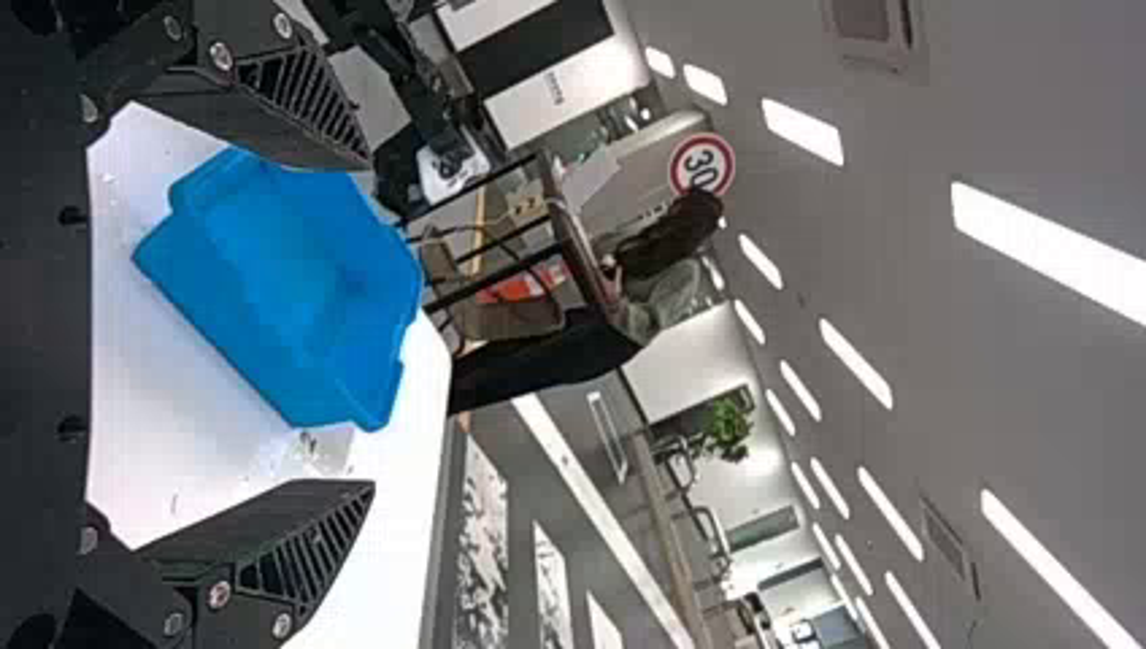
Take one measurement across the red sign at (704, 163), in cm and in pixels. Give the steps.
Real size ~ 39.4 cm
Edges: (671, 163), (733, 163)
Size in pixels = 733 - 671 = 62 px
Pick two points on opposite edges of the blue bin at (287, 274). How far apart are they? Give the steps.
Real size ~ 24.3 cm
Edges: (196, 173), (399, 383)
Size in pixels = sqrt((399 - 196)**2 + (383 - 173)**2) = 292 px
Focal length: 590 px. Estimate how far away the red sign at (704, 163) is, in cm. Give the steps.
Depth = focal length * real size / size in pixels = 590 * 39.4 / 62 = 374.9 cm
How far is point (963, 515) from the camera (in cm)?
433.0
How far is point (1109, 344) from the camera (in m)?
2.421
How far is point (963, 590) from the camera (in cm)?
488.0
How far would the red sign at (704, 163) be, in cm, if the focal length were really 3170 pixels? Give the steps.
Depth = focal length * real size / size in pixels = 3170 * 39.4 / 62 = 2014.5 cm
